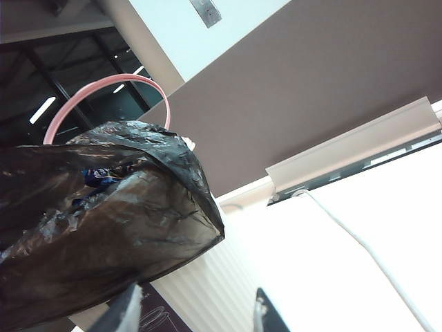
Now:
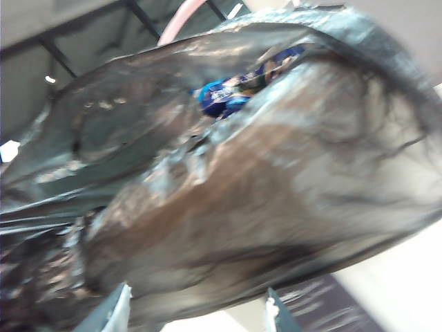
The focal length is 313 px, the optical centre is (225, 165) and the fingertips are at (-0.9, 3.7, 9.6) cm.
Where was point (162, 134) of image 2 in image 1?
[50, 194]
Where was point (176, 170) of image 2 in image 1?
[61, 223]
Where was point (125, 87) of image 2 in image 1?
[26, 163]
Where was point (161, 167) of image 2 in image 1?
[52, 221]
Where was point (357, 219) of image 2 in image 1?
[161, 250]
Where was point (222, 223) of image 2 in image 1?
[84, 252]
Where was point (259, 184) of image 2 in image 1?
[107, 231]
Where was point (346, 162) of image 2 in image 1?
[157, 220]
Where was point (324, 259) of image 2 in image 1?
[145, 274]
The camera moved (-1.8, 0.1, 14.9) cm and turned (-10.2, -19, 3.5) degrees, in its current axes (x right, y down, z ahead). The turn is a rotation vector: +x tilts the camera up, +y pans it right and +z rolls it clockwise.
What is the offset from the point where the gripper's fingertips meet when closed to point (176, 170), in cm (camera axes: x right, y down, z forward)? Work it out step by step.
Same point in image 1: (61, 223)
Lens distortion: small
Without the rotation = (61, 223) rotated by (10.2, 19, -3.5) degrees = (181, 169)
Disparity in x = 181 - 176 = 5 px, too small to triangulate
Estimated depth ≈ 13.9 cm
Right of the camera = (x - centre x) · depth / focal length = (176 - 225) · 13.9 / 313 = -2.2 cm
Down from the camera = (y - centre y) · depth / focal length = (170 - 165) · 13.9 / 313 = 0.2 cm
From the fingertips = (right, down, depth) - fingertips = (-2.2, 0.2, 13.9) - (-0.9, 3.7, 9.6) = (-1.3, -3.5, 4.3) cm
Between the fingers? no
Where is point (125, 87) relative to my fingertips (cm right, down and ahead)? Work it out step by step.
Same point in image 1: (26, 163)
Lens distortion: small
Without the rotation = (26, 163) rotated by (10.2, 19, -3.5) degrees = (147, 118)
Disparity in y = 118 - 87 = 31 px
Pixels from centre = 118 - 165 = -47 px
Depth = (focal length · move down - pixels from centre · move ahead) / disparity = (313 · 0.1 - (-47) · 14.9) / 31 = (31.3 - (-700.3)) / 31 = 731.6 / 31 = 23.6 cm
Right of the camera = (x - centre x) · depth / focal length = (125 - 225) · 23.6 / 313 = -7.5 cm
Down from the camera = (y - centre y) · depth / focal length = (87 - 165) · 23.6 / 313 = -5.9 cm
From the fingertips = (right, down, depth) - fingertips = (-7.5, -5.9, 23.6) - (-0.9, 3.7, 9.6) = (-6.6, -9.6, 14.0) cm
Between the fingers? no
